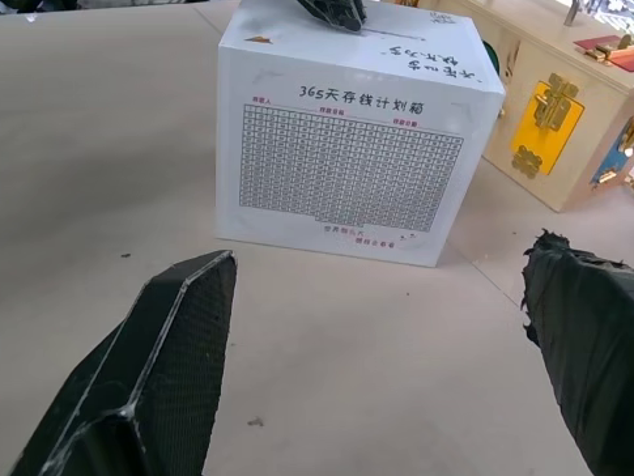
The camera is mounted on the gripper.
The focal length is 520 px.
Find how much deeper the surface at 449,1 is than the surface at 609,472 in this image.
38.4 cm
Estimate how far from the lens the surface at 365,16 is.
31.8 cm
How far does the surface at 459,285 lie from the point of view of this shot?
36.0 cm
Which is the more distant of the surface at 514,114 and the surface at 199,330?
the surface at 514,114
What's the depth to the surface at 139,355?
6.5 cm
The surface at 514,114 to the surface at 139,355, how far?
44.9 cm
